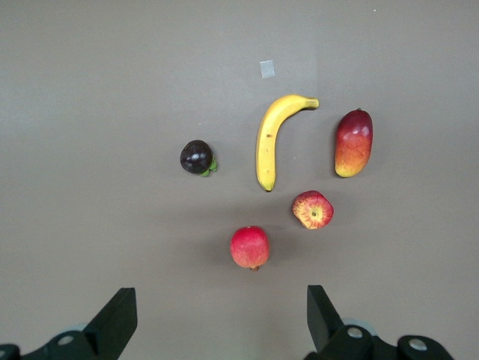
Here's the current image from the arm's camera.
Input: what's the side-to-side gap from the fingers to the pomegranate
(A) 0.025 m right (B) 0.025 m left
Output: (A)
Input: what correction lines the end effector up with the banana? horizontal and vertical
(A) 0.096 m right, 0.171 m up (B) 0.096 m left, 0.171 m down (C) 0.096 m right, 0.171 m down (D) 0.096 m left, 0.171 m up
Output: (A)
Input: Compute the distance along the gripper's forward axis from the finger tips to the pomegranate.
(A) 0.035 m (B) 0.165 m (C) 0.076 m (D) 0.360 m
Output: (D)
Input: Camera view: the apple @ (313, 209) left or right of the gripper?
(A) right (B) left
Output: (A)
